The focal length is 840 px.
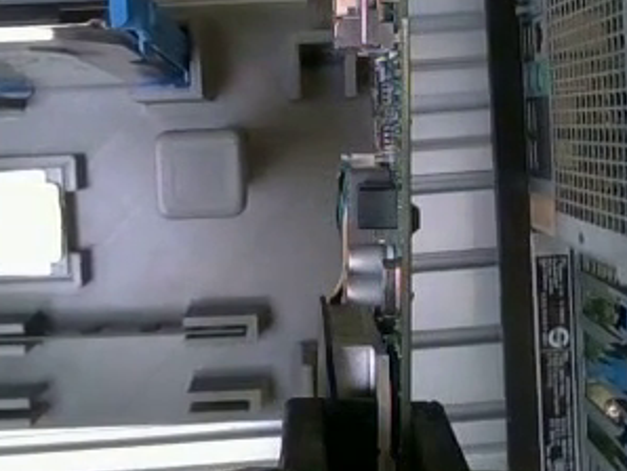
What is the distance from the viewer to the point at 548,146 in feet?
1.181

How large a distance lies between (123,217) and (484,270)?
0.596 feet

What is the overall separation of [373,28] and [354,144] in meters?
0.240

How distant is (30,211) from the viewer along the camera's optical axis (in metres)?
0.393

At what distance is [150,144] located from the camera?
403mm

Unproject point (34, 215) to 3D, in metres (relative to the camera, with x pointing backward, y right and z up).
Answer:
(-0.393, -0.132, 0.010)

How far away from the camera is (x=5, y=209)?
1.287 ft

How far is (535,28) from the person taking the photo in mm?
361

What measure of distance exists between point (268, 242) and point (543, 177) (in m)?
0.135

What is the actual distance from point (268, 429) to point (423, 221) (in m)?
0.130

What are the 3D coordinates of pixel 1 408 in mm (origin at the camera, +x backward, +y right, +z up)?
(-400, -148, -82)

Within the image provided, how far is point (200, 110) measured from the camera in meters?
0.402

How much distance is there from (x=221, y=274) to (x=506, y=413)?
155 millimetres

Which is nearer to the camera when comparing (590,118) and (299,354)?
(590,118)

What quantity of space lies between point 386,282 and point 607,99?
0.501 feet

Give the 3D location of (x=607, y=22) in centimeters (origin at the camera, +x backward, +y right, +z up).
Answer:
(-27.8, 10.0, 7.3)

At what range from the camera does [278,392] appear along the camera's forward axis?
0.422 metres

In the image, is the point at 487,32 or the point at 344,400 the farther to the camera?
the point at 487,32

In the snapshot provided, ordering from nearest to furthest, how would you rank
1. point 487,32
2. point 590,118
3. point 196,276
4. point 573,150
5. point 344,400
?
1. point 344,400
2. point 590,118
3. point 573,150
4. point 487,32
5. point 196,276

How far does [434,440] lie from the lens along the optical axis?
0.478 ft

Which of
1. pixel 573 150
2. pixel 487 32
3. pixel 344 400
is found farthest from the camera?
pixel 487 32

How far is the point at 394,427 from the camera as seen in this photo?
0.525 feet

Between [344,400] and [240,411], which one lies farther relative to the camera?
[240,411]
